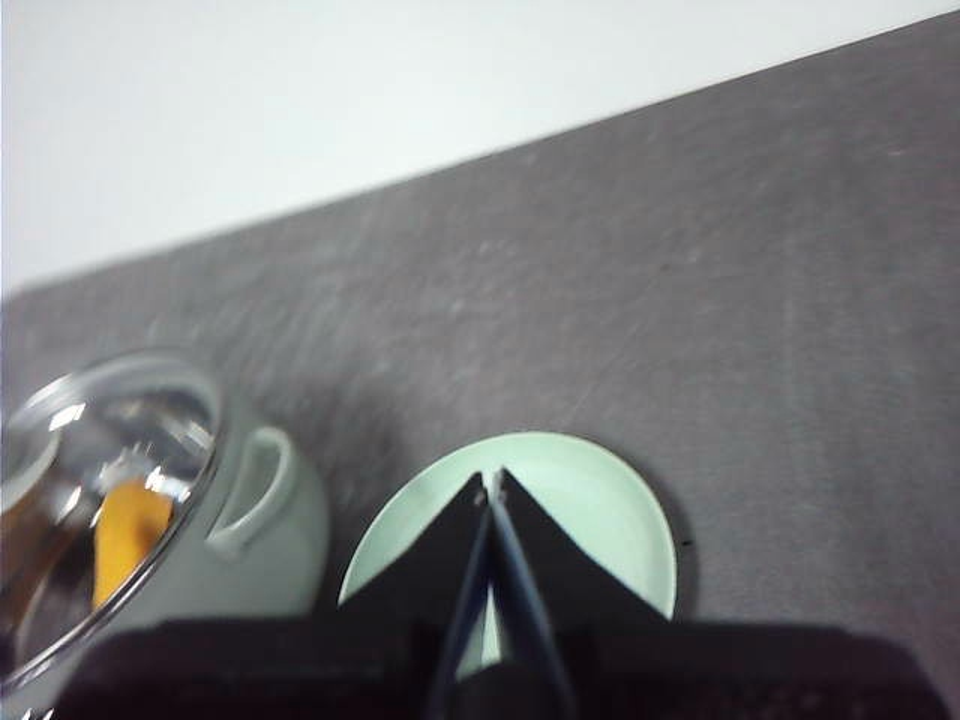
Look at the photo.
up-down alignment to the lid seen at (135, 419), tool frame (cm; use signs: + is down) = 14
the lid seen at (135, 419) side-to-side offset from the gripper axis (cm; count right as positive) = -25
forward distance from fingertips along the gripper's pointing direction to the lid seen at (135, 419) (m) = 0.32
